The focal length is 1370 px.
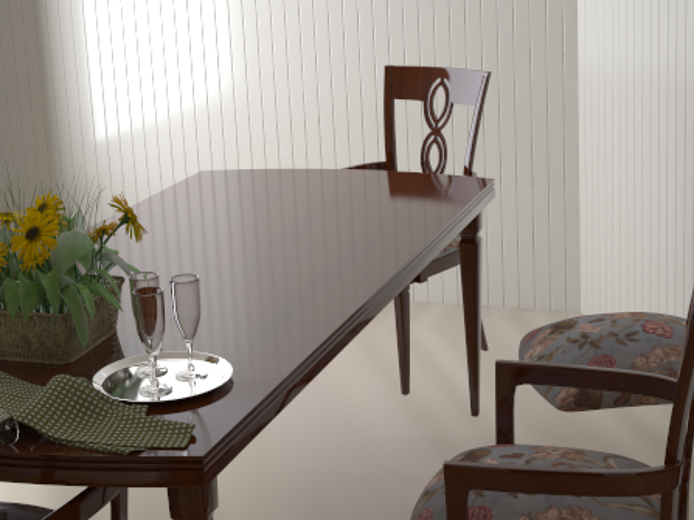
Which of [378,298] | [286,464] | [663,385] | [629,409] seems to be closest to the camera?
[663,385]

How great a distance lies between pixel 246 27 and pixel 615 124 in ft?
4.41

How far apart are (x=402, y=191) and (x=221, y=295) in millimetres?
796

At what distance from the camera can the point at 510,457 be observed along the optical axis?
6.67 ft

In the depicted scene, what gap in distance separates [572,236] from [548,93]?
0.48 m

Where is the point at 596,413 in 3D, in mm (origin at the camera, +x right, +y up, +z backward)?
(670, -411, -3763)

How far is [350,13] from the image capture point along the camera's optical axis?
15.0ft

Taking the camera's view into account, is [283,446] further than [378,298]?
Yes

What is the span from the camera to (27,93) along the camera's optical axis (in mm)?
5073

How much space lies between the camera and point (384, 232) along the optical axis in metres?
2.71

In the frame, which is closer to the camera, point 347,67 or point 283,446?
point 283,446

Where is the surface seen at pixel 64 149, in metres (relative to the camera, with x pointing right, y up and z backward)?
(-1.06, 0.41, -5.09)

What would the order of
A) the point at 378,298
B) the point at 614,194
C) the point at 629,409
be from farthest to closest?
the point at 614,194
the point at 629,409
the point at 378,298

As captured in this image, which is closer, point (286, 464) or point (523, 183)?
point (286, 464)

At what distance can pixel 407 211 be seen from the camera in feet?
9.38

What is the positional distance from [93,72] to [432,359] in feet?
5.60

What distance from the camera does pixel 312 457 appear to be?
3561mm

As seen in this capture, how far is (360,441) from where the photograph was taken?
12.0 ft

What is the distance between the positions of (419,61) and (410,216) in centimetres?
181

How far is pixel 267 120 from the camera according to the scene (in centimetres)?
478

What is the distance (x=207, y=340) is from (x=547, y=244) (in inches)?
102

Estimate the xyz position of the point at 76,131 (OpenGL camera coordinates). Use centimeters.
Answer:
(-101, 48, -505)

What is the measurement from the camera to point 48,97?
5.05 meters
